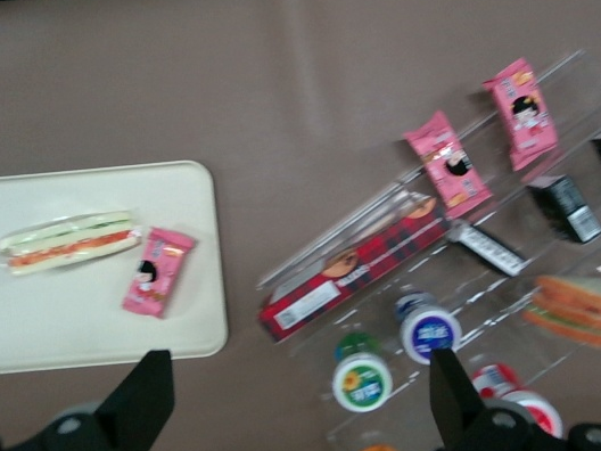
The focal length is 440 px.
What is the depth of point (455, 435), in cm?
10.4
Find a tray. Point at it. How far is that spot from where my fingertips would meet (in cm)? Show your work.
Where the fingertips would meet: at (305, 353), depth: about 15.5 cm
Tray: at (90, 321), depth: about 60.0 cm
Ahead = object depth - fingertip depth = 60.0 - 15.5 = 44.5 cm
Right of the fingertips: about -32.4 cm
Down from the fingertips: about 11.2 cm
Straight-line distance = sqrt(ahead^2 + right^2 + down^2) = sqrt(44.5^2 + (-32.4)^2 + 11.2^2) = 56.2 cm
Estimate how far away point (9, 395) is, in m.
0.60
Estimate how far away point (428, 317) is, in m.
0.43
